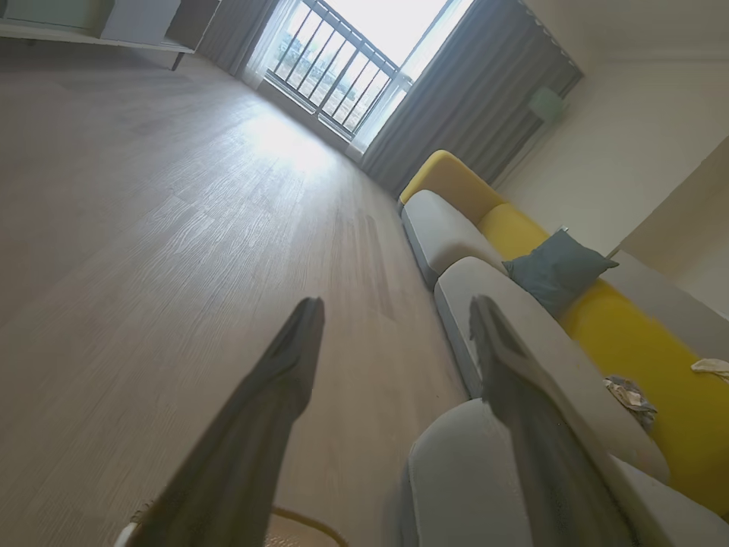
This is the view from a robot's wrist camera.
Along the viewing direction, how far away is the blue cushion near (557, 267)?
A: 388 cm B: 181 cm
B
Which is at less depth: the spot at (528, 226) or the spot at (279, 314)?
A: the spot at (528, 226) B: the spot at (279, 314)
B
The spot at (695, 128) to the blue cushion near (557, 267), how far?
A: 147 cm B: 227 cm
A
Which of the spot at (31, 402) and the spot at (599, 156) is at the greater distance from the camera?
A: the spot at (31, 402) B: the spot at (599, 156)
B
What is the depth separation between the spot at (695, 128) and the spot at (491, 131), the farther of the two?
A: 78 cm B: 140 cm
B
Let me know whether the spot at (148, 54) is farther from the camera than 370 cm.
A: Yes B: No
B
